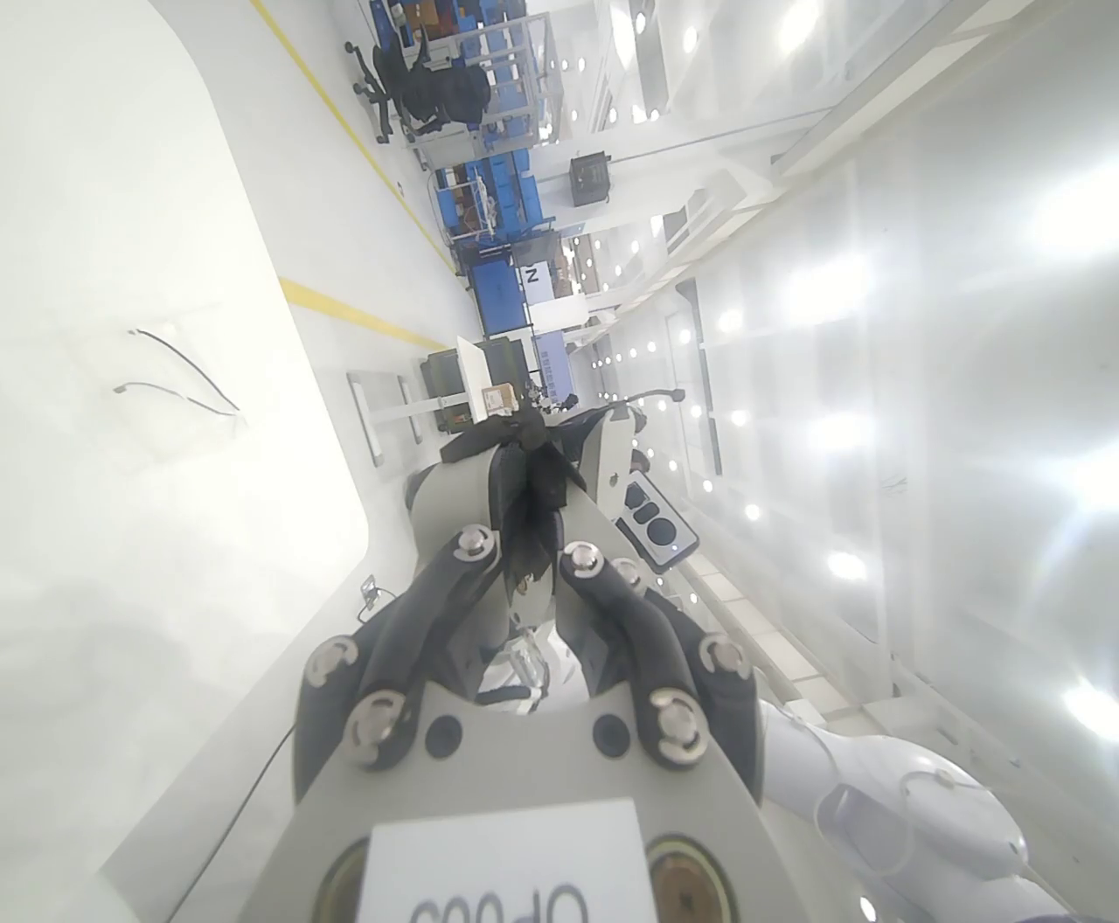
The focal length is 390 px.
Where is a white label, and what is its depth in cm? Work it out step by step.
Location: (565, 864)
Edge pixels: (368, 860), (645, 860)
Apparent size = 645 - 368 = 277 px
Actual size: about 3.4 cm
Depth = focal length * actual size / apparent size = 390 * 3.4 / 277 = 4.8 cm
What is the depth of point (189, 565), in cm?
28.2
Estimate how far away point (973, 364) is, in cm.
349.9
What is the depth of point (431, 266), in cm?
444.1
